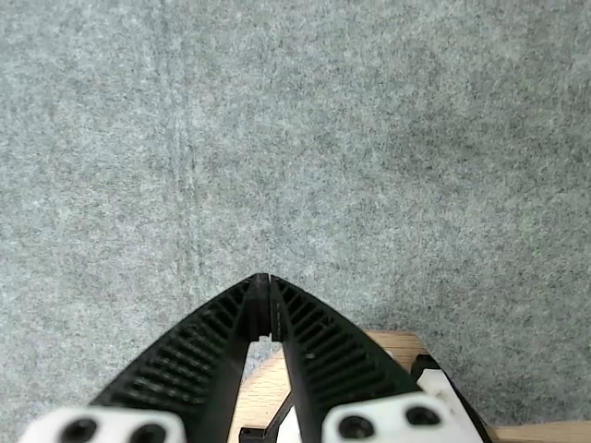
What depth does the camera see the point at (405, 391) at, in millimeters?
I'd say 82 mm.
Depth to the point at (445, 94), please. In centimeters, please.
I'd estimate 19.3 cm.
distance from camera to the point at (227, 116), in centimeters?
20.8 cm from the camera.
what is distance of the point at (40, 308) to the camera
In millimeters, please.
Depth: 243 mm.
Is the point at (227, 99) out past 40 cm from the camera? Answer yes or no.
no
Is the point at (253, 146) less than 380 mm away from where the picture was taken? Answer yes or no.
yes
